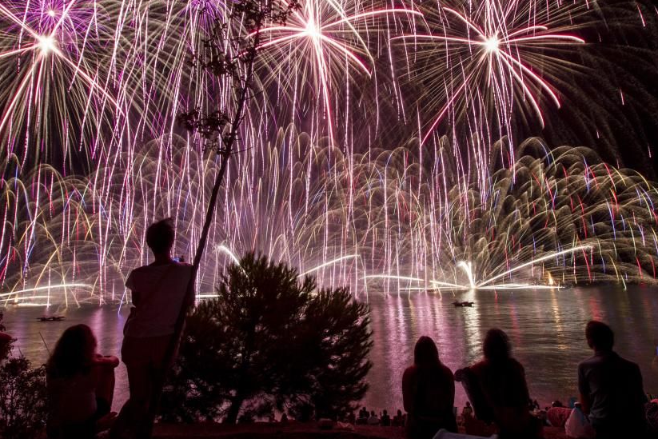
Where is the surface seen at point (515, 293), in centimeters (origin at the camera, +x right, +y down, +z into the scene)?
(2673, 1066, 7373)

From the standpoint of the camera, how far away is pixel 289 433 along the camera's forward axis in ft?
19.2

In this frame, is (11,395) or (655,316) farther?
(655,316)

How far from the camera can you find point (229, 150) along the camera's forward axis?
5.06 meters

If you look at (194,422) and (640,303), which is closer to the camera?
(194,422)

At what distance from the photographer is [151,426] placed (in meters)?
4.12

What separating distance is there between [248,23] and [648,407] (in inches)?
234

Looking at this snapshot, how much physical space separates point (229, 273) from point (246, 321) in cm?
97

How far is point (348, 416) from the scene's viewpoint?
8949 mm

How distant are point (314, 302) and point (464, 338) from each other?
71.6 feet

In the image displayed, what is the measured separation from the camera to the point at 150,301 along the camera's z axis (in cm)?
419

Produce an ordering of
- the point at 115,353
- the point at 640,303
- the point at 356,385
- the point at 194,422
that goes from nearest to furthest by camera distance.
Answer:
the point at 194,422, the point at 356,385, the point at 115,353, the point at 640,303

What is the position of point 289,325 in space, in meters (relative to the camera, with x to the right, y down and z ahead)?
(-0.68, 1.79, 8.76)

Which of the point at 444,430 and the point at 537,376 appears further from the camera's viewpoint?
the point at 537,376

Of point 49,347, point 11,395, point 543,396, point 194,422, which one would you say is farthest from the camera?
point 49,347

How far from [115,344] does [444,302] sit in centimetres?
3945

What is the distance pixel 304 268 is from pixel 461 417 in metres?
49.3

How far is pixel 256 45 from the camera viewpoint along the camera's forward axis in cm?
519

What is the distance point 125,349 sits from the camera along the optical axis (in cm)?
425

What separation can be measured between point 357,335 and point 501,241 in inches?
2570

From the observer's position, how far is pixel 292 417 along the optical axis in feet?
29.9

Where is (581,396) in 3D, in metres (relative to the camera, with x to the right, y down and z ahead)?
(2.74, 1.92, 5.59)

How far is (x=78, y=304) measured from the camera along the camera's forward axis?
7662 centimetres
